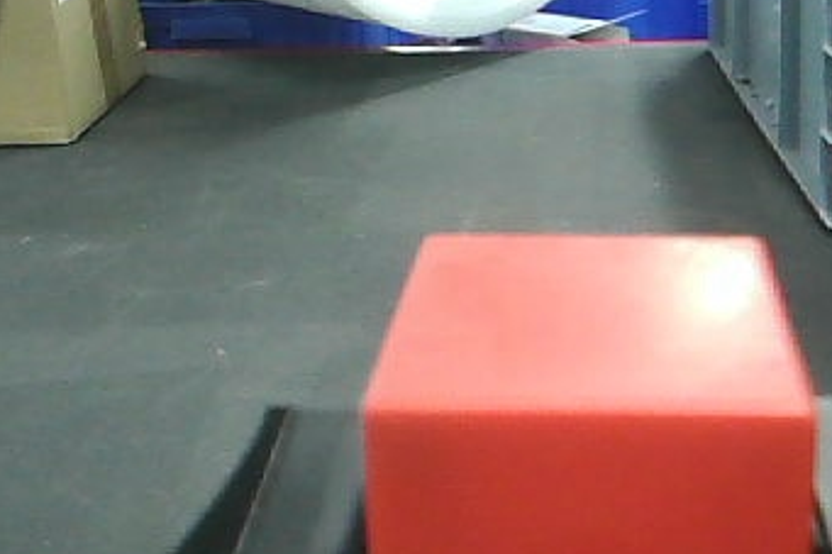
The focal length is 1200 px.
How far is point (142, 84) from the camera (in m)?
1.333
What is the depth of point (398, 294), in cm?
81.1
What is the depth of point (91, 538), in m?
0.575
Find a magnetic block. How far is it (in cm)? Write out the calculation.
Location: (589, 403)
Endpoints: (369, 505), (811, 505)
Apparent span = 811 − 369 = 442 px
Physical span ≈ 3.2 cm
Distance from the camera = focal length × physical span / apparent span = 1200 × 3.2 / 442 = 8.7 cm
